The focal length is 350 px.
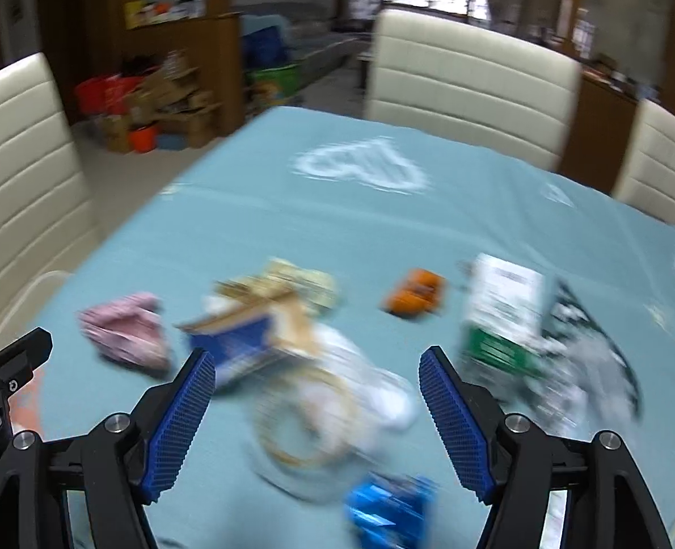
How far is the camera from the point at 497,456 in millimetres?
68

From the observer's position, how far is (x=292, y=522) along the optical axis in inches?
6.14

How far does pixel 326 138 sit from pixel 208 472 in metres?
0.445

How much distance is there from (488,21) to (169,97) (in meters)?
4.867

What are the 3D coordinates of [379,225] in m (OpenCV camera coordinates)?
(0.041, -0.049, 0.343)

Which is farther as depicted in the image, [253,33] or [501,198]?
[253,33]

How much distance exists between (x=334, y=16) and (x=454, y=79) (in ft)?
18.254

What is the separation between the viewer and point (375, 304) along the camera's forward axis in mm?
273

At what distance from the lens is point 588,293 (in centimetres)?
30.0

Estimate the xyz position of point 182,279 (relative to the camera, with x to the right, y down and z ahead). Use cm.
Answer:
(-12.9, 0.5, 27.3)

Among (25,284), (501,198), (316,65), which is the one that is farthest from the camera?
(316,65)

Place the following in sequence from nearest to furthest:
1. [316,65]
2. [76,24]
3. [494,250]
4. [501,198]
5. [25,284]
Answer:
[494,250], [501,198], [25,284], [76,24], [316,65]

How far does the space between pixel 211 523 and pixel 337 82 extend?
378.5 cm

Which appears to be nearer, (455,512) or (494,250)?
(455,512)

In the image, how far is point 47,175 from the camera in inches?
17.45

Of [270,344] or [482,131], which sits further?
[482,131]

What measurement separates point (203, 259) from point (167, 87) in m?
2.104

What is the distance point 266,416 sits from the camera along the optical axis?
20.1cm

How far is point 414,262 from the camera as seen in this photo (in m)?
0.309

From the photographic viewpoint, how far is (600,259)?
343 millimetres

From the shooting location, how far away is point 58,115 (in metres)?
0.419

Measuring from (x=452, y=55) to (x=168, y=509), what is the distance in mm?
724

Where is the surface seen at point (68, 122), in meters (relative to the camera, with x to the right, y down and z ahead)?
(-2.627, -1.500, 2.455)
